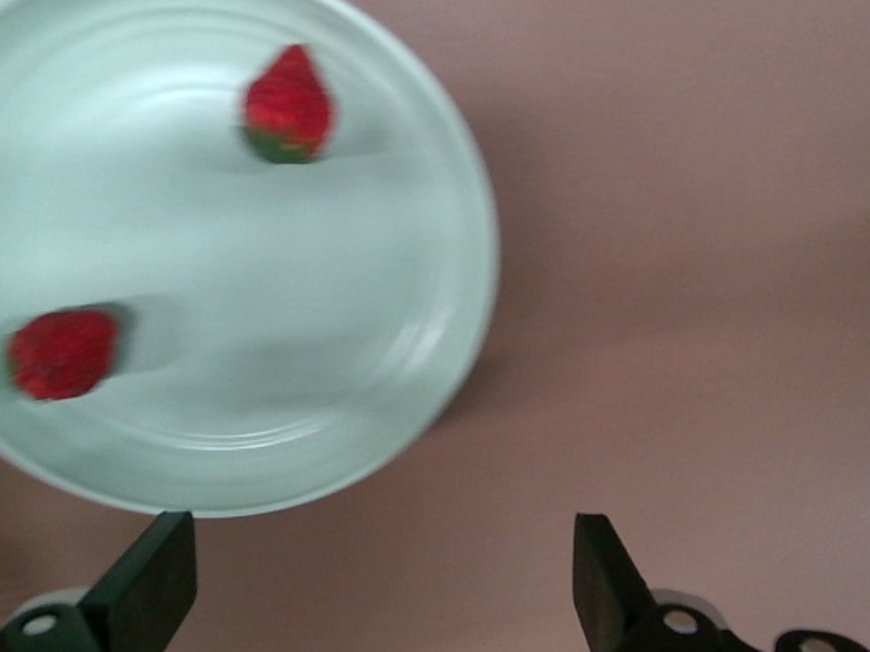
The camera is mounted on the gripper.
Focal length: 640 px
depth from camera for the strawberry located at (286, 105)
20.0 cm
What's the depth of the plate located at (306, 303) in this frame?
24.8 cm
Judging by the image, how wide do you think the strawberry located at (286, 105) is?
2.8 cm
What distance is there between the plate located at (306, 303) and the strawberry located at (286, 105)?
8.0 cm
